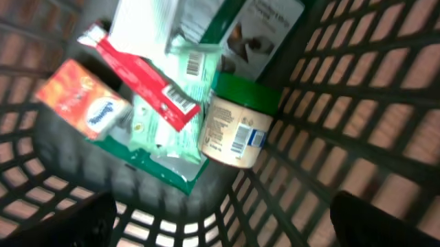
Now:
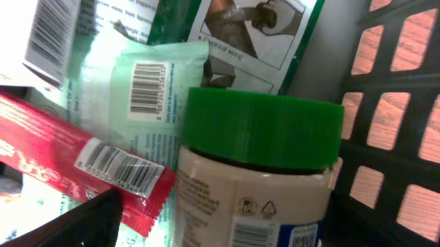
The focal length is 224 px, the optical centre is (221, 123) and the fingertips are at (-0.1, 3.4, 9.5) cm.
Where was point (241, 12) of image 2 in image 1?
[244, 40]
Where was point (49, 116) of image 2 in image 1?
[155, 71]
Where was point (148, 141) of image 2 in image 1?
[192, 88]
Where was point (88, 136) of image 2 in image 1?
[167, 82]
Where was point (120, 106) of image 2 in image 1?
[182, 70]
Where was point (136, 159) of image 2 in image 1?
[185, 96]
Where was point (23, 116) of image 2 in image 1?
[146, 68]
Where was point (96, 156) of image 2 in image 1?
[169, 91]
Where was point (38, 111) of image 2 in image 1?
[151, 68]
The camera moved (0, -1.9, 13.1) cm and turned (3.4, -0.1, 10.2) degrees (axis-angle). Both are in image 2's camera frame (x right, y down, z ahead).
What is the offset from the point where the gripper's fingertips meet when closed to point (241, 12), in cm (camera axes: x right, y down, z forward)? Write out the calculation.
In image 1: (244, 40)
Lens distortion: small
Corrected for the turn = (244, 40) rotated by (-3.4, 0.1, -10.2) degrees = (230, 52)
Shift in y = 52 - 12 = 40 px
Pixels from centre = 52 - 123 = -71 px
Depth = (focal length * move down - pixels from centre * move ahead) / shift = (224 * (-1.9) - (-71) * 13.1) / 40 = (-425.6 - (-930.1)) / 40 = 504.5 / 40 = 12.6 cm
Right of the camera = (x - centre x) * depth / focal length = (241 - 221) * 12.6 / 224 = 1.1 cm
Down from the camera = (y - centre y) * depth / focal length = (12 - 123) * 12.6 / 224 = -6.2 cm
From the fingertips = (right, down, depth) - fingertips = (1.1, -6.2, 12.6) - (-0.1, 3.4, 9.5) = (1.2, -9.6, 3.1) cm
If I closed now, would that point be between the fingertips? no
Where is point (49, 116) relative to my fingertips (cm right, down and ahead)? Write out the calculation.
In image 1: (155, 71)
Lens distortion: small
Corrected for the turn = (155, 71) rotated by (-3.4, 0.1, -10.2) degrees = (149, 97)
Shift in x = 149 - 49 = 100 px
Pixels from centre = 149 - 221 = -72 px
Depth = (focal length * move right - pixels from centre * move ahead) / shift = (224 * 0 - (-72) * 13.1) / 100 = (0 - (-943.2)) / 100 = 943.2 / 100 = 9.4 cm
Right of the camera = (x - centre x) * depth / focal length = (49 - 221) * 9.4 / 224 = -7.2 cm
Down from the camera = (y - centre y) * depth / focal length = (116 - 123) * 9.4 / 224 = -0.3 cm
From the fingertips = (right, down, depth) - fingertips = (-7.2, -0.3, 9.4) - (-0.1, 3.4, 9.5) = (-7.1, -3.7, -0.1) cm
If I closed now, would that point be between the fingertips? no
